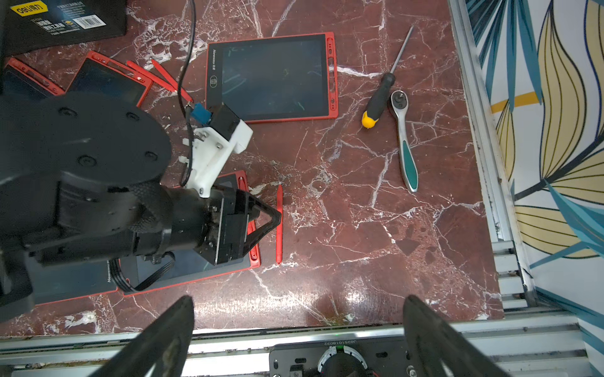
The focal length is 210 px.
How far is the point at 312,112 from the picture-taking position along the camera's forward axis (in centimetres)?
34.8

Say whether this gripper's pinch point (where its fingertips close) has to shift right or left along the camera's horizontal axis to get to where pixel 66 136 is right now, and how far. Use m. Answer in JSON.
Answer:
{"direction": "left", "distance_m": 0.110}

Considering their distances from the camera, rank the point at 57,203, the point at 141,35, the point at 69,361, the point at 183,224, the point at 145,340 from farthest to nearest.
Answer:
the point at 141,35, the point at 69,361, the point at 183,224, the point at 57,203, the point at 145,340

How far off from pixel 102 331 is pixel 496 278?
23.39 inches

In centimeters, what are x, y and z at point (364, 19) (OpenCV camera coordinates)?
(11.7, -26.9, 36.7)

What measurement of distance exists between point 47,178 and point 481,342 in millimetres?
459

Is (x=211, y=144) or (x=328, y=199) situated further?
(x=328, y=199)

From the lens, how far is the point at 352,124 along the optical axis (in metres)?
0.344

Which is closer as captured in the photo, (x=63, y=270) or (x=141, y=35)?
(x=63, y=270)

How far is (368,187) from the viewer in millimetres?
330

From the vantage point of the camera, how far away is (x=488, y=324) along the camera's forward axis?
29.3 centimetres

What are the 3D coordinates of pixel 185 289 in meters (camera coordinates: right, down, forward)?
(-0.173, 0.151, 0.330)

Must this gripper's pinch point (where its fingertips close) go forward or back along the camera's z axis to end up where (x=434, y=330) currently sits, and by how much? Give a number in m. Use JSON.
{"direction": "back", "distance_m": 0.021}

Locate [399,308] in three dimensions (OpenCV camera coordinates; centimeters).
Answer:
(14.7, 16.5, 30.5)

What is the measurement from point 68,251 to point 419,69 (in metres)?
0.464

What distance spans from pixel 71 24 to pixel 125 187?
0.465 metres

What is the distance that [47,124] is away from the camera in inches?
3.86

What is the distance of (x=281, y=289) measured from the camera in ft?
1.051

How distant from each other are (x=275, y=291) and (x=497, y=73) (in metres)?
0.494

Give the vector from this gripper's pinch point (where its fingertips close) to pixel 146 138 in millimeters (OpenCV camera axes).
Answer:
(-90, -77, 31)

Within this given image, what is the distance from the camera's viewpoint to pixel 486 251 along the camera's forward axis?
305 mm

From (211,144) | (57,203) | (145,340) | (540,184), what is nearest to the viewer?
(145,340)

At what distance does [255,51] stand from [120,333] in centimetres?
48.1

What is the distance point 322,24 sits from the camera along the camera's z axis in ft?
1.218

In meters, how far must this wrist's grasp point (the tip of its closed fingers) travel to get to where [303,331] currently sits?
0.265

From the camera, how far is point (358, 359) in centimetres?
29.4
